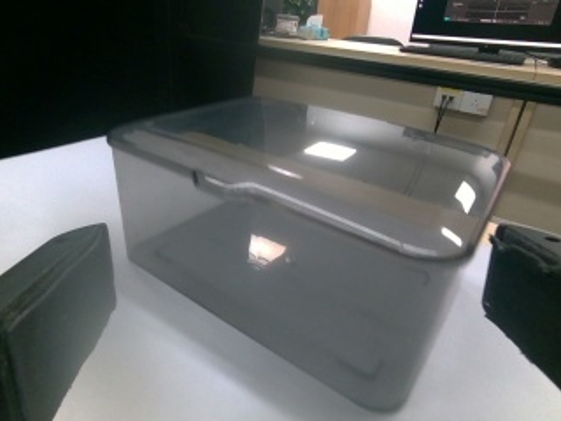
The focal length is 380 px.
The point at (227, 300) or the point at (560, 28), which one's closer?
The point at (227, 300)
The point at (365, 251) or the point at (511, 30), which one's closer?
The point at (365, 251)
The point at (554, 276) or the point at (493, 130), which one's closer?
The point at (554, 276)
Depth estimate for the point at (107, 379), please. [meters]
0.199 m
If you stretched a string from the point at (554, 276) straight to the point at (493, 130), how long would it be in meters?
1.412 m
